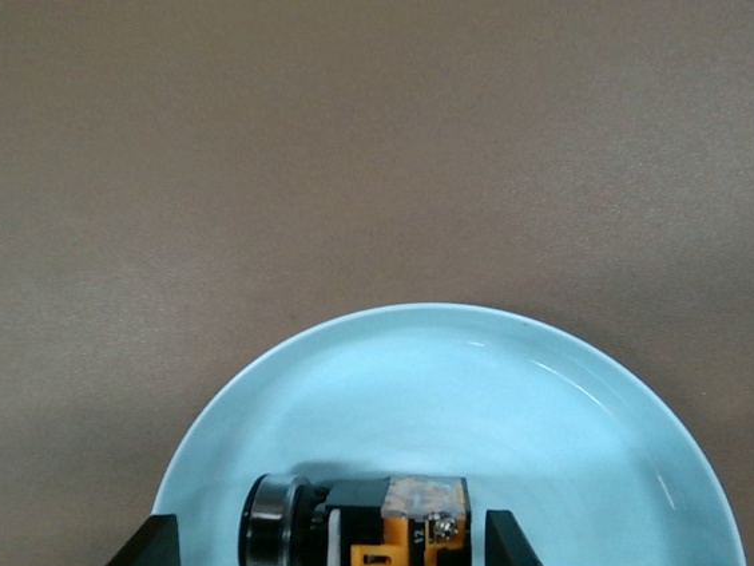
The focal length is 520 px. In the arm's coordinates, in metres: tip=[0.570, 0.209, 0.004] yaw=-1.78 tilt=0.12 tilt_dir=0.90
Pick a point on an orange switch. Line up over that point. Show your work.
Orange switch: at (364, 550)
Where the gripper would land: (335, 523)
Error right in the image ≈ 0.012 m
Error up in the image ≈ 0.002 m
Image right, in the arm's axes = (cos(yaw), sin(yaw)) = (cos(-1.78), sin(-1.78)) = (-0.208, -0.978)
Image up, in the arm's axes = (-sin(yaw), cos(yaw)) = (0.978, -0.208)
Move = error right · image right + error up · image up = 0.012 · (-0.208, -0.978) + 0.002 · (0.978, -0.208) = (-0.001, -0.012) m
Target = tip + move = (0.570, 0.209) + (-0.001, -0.012) = (0.569, 0.197) m
Length of the move = √((-0.001)² + (-0.012)²) = 0.012 m
Lined up before moving (within 0.02 m)? 0.012 < 0.02, so yes
